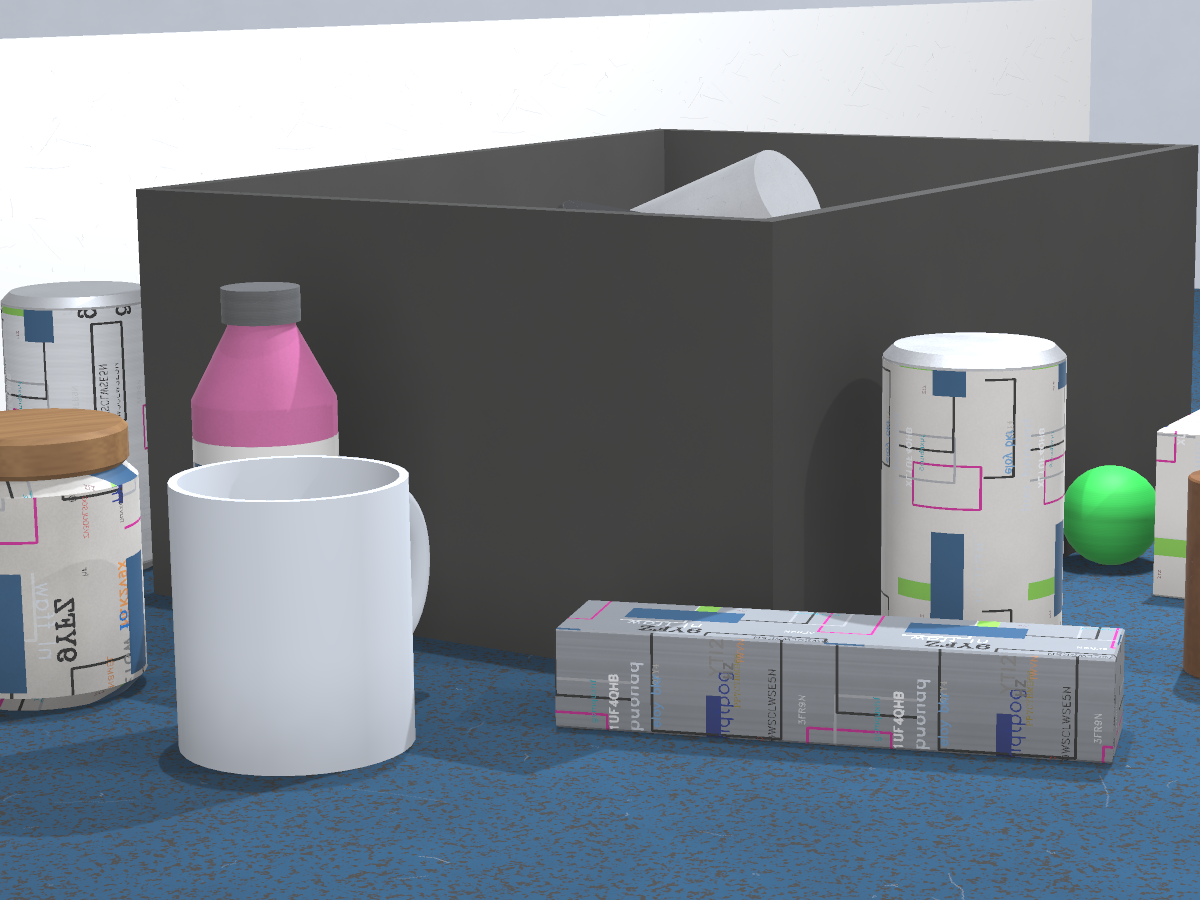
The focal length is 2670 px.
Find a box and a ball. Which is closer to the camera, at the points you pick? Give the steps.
Box: at (843, 679), depth ≈ 89.1 cm
Ball: at (1110, 515), depth ≈ 113.0 cm
Depths: 89.1 < 113.0
Closer to the camera: box
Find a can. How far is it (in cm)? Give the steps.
Location: (973, 478)
Edge pixels: (969, 619), (975, 333)
Size in pixels = √((975 − 969)² + (619 − 333)²) = 286 px
True size ≈ 10.6 cm
Distance from the camera = focal length × true size ÷ size in pixels = 2670 × 10.6 ÷ 286 = 99.0 cm
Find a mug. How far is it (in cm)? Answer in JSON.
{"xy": [295, 612], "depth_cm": 86.2}
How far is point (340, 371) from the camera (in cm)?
104.8
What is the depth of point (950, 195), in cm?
104.2
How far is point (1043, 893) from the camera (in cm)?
75.5
